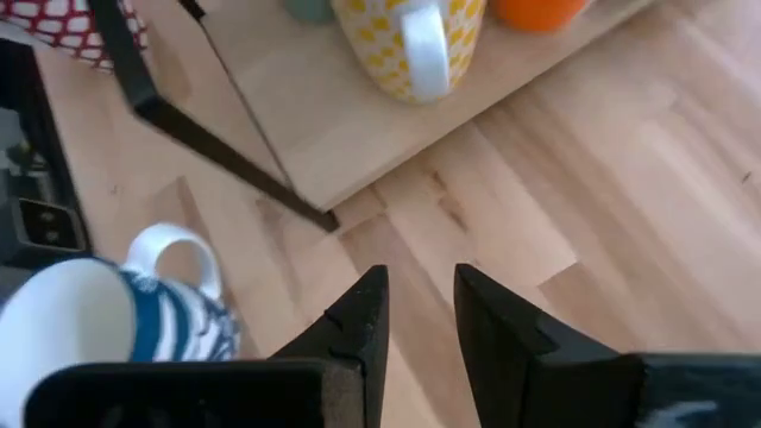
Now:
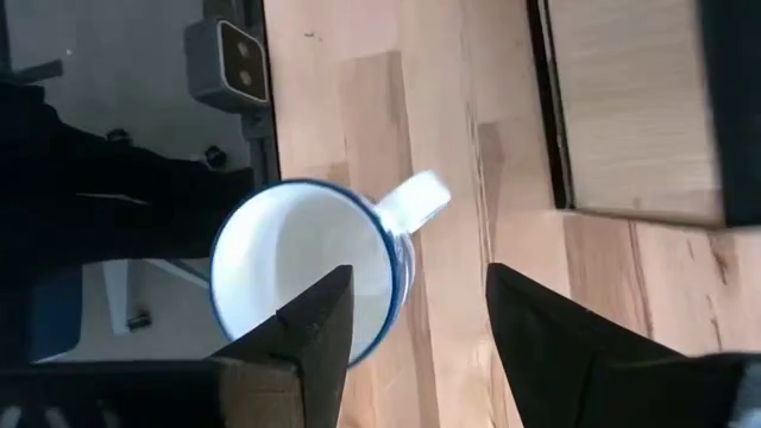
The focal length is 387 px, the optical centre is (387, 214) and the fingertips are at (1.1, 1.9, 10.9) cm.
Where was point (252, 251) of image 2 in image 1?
[44, 327]
